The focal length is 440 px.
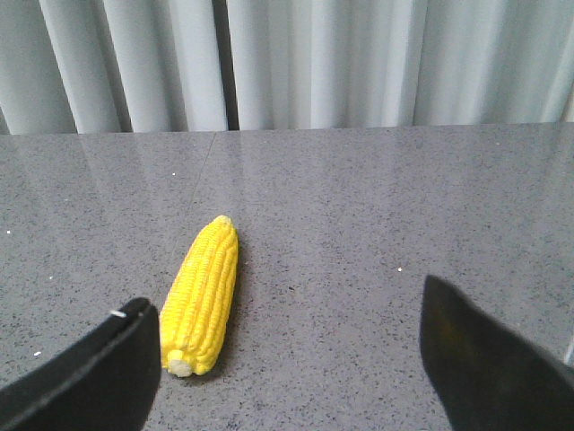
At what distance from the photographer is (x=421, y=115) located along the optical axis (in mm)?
725

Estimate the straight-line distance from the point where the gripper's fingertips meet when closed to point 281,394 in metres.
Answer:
0.23

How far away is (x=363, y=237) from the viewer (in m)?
0.47

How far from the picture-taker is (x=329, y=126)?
72.7 cm

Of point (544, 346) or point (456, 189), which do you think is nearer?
point (544, 346)

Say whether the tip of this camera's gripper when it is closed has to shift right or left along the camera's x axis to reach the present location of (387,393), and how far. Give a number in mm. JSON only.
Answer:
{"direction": "right", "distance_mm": 71}

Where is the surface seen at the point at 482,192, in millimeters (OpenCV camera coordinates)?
(238, -15, 535)

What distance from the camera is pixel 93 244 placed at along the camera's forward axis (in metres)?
0.47

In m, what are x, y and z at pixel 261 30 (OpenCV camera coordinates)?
(-0.033, -0.257, 0.652)

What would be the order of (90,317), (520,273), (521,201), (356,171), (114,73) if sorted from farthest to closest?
(114,73)
(356,171)
(521,201)
(520,273)
(90,317)

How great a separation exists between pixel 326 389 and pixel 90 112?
23.05 inches

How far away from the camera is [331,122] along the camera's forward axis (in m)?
0.72

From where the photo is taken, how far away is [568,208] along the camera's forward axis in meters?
0.50

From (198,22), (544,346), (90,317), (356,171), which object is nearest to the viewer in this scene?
(544,346)

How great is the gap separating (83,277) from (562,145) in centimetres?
64.1

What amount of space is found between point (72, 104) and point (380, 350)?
59.5 cm

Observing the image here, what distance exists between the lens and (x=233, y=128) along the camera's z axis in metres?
0.74

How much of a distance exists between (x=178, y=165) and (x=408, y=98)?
367 mm

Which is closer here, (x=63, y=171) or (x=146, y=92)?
(x=63, y=171)

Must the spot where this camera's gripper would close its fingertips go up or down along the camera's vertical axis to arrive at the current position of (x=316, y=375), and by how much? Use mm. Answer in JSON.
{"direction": "down", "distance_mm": 95}

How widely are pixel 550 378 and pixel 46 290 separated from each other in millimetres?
435

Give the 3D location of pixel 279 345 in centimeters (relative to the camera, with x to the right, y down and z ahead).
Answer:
(-0.4, 11.2, 35.5)

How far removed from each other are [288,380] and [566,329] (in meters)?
0.23

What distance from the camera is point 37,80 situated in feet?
2.28

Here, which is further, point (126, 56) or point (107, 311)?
point (126, 56)

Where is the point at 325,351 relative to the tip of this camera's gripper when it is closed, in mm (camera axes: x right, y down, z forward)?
(29, 83, 232)

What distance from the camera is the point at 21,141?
2.308 ft
